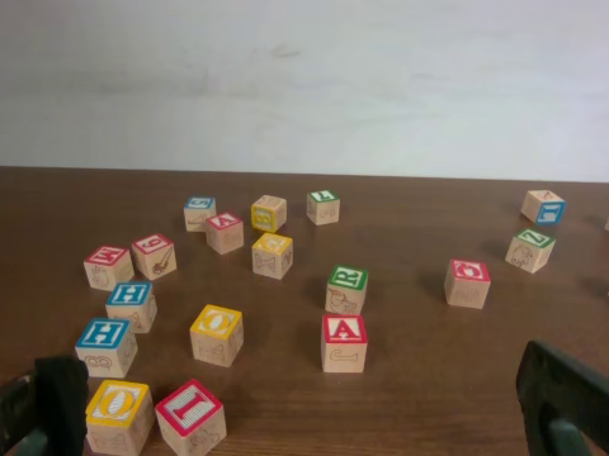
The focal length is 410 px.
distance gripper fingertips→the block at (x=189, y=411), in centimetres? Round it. 17 centimetres
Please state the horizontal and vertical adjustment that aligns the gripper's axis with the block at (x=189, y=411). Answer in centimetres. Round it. left by 6 centimetres, down by 13 centimetres
